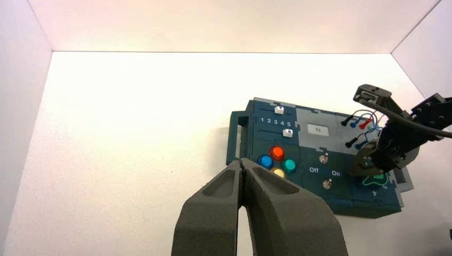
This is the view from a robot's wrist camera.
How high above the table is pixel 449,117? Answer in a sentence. Pixel 449,117 is 0.275 meters above the table.
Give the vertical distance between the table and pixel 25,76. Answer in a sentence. Relative to the table, the height of pixel 25,76 is 0.071 meters.
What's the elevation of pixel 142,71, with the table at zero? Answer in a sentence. Relative to the table, the height of pixel 142,71 is 0.000 meters.
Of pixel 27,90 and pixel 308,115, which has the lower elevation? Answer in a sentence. The one that's lower is pixel 27,90.
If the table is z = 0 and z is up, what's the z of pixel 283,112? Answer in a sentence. Pixel 283,112 is 0.087 meters above the table.
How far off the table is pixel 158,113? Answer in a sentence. Relative to the table, the height of pixel 158,113 is 0.000 meters.
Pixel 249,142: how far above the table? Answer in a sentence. Relative to the table, the height of pixel 249,142 is 0.086 meters.
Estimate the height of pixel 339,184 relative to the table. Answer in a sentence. Pixel 339,184 is 0.087 meters above the table.
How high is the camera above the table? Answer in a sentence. The camera is 0.480 meters above the table.
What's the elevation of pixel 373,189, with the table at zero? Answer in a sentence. Pixel 373,189 is 0.088 meters above the table.
